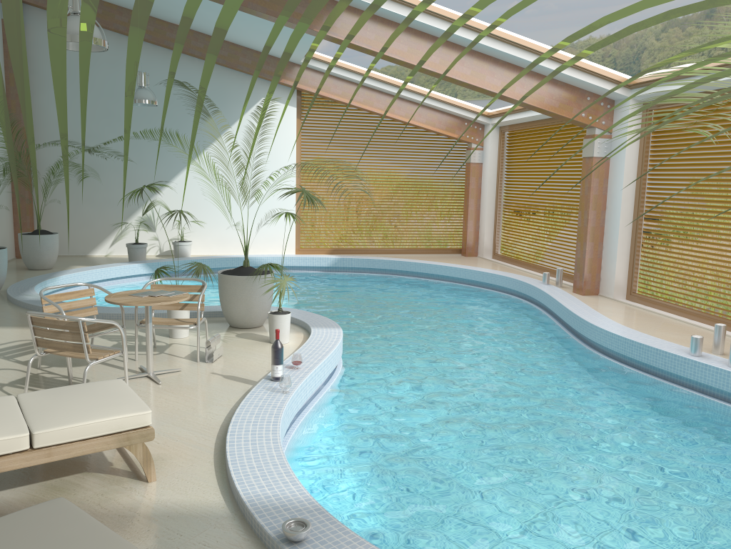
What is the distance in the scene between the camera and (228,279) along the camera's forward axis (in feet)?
23.8

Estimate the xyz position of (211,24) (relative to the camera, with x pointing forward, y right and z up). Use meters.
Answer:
(12.00, -2.92, 4.73)

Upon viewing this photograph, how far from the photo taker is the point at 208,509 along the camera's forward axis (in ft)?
11.2

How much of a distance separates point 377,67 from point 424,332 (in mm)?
14729

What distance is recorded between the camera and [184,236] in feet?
45.2

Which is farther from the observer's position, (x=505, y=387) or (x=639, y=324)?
(x=639, y=324)

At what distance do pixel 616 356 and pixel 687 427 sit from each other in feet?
6.82

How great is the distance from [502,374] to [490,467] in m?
2.31

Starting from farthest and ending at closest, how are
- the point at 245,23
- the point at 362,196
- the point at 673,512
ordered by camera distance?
the point at 362,196 → the point at 245,23 → the point at 673,512

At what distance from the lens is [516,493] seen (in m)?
4.19

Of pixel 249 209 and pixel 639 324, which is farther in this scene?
pixel 249 209

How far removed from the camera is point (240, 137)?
1373cm

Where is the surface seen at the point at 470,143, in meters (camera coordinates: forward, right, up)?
(14.68, 2.44, 3.04)

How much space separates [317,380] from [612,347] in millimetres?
3688

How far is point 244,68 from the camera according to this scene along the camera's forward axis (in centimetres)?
1322

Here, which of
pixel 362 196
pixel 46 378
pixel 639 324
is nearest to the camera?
pixel 46 378

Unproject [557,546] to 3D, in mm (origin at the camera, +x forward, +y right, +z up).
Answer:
(3593, 1092, -1541)

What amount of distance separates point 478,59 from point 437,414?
5.77 meters

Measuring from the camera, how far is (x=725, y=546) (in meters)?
3.63

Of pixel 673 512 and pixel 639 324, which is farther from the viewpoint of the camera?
pixel 639 324

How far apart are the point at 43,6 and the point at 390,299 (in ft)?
28.9

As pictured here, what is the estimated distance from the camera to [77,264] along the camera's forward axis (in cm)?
1225

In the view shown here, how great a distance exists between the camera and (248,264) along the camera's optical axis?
7470 millimetres
